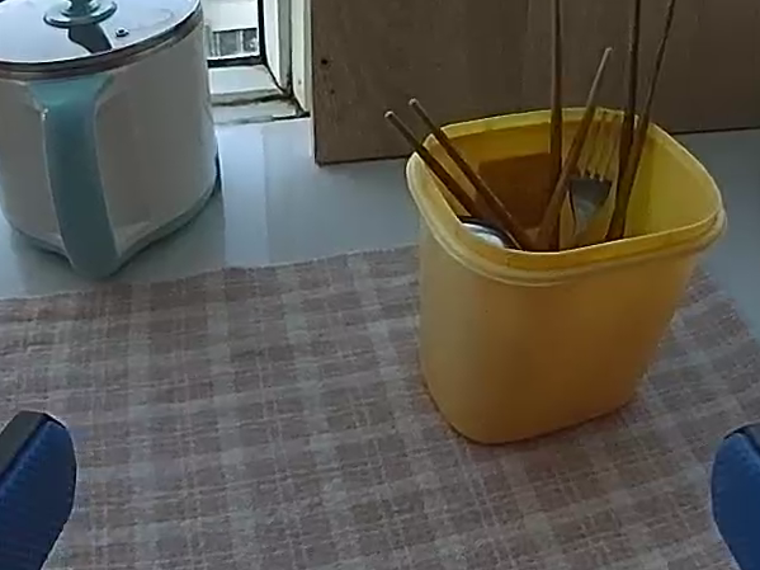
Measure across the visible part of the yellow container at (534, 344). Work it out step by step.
Physical size ≈ 13.3 cm
Opposite edges: (420, 305), (692, 270)
Size in the image = √((692 − 420)² + (305 − 270)²) = 274 px
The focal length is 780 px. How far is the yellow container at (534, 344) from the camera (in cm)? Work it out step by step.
Depth = focal length × physical size / size in the image = 780 × 13.3 / 274 = 37.9 cm
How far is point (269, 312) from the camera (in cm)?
47.9
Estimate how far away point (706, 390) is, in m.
0.438
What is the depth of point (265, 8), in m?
0.679
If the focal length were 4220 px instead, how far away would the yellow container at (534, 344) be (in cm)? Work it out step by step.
Depth = focal length × physical size / size in the image = 4220 × 13.3 / 274 = 204.8 cm
